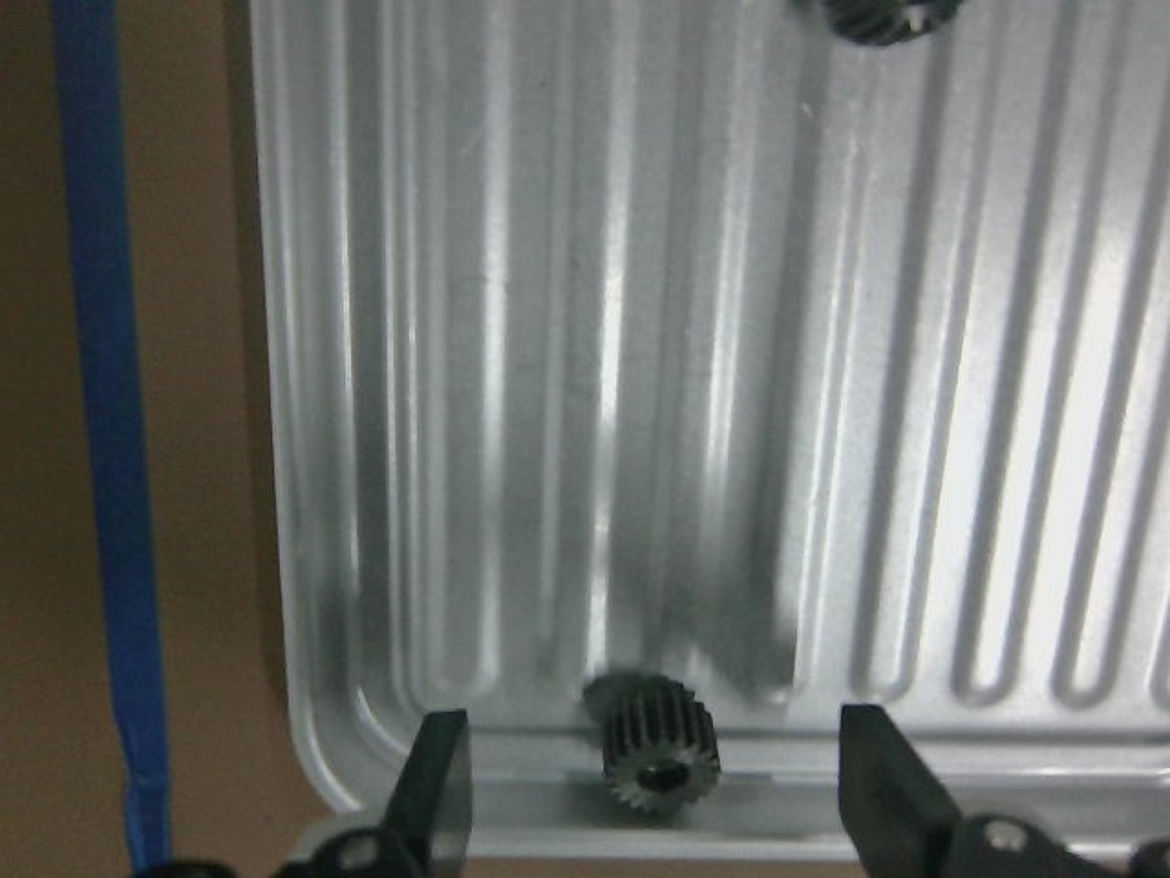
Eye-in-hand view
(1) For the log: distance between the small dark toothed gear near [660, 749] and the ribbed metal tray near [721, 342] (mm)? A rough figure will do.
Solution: roughly 73mm
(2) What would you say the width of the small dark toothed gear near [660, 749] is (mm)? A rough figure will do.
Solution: roughly 20mm
